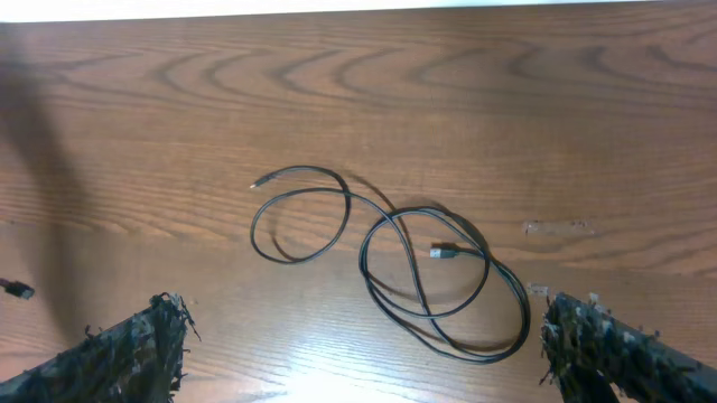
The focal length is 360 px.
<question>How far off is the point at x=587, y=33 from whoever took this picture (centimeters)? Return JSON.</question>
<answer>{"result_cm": 47.6}</answer>
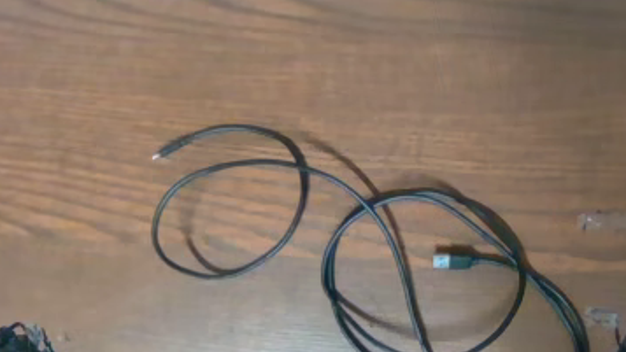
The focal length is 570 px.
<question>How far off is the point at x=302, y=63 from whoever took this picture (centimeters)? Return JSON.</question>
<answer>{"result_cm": 50.8}</answer>
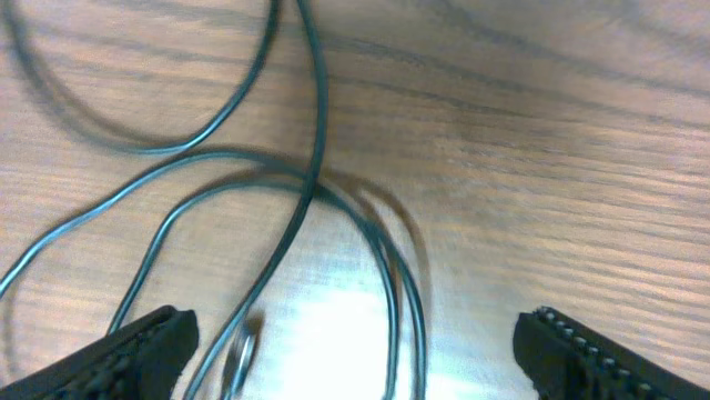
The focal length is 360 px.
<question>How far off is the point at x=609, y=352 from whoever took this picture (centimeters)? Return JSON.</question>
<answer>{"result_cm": 6.9}</answer>
